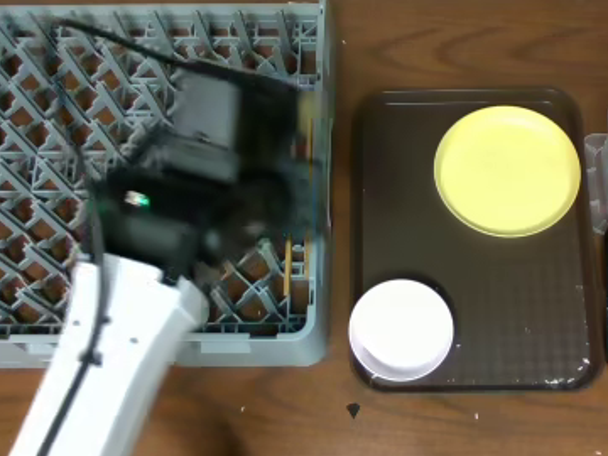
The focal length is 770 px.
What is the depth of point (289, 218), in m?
0.62
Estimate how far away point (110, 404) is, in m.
0.42
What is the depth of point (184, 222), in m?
0.45
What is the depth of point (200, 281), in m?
0.46
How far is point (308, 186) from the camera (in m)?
0.61
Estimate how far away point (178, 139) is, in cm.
50.0
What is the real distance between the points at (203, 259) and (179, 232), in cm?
2.2
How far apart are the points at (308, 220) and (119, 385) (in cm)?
23.7
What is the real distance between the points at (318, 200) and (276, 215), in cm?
4.3
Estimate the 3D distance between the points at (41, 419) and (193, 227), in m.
0.13
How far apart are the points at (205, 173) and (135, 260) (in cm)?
8.6
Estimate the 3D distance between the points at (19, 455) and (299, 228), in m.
0.28
